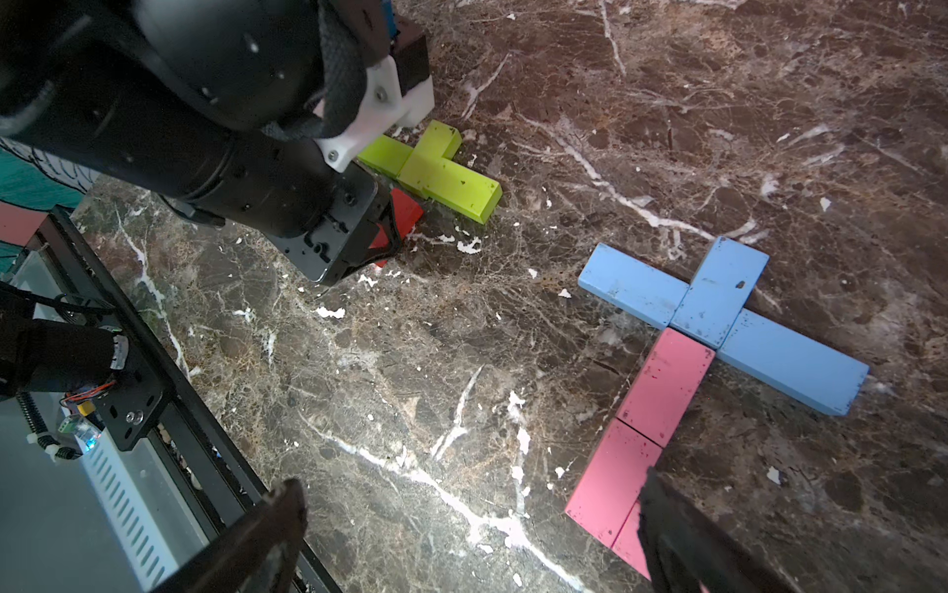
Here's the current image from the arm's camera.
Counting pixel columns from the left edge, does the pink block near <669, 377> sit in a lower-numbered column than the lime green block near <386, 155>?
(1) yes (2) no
(2) no

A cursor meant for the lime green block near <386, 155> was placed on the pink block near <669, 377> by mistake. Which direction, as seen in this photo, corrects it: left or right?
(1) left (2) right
(1) left

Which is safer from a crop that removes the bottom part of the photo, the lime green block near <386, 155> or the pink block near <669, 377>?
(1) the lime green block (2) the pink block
(1) the lime green block

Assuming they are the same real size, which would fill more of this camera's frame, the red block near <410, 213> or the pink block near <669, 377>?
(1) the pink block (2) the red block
(1) the pink block

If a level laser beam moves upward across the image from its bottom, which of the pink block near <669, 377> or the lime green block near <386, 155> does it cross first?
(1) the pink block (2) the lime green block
(1) the pink block

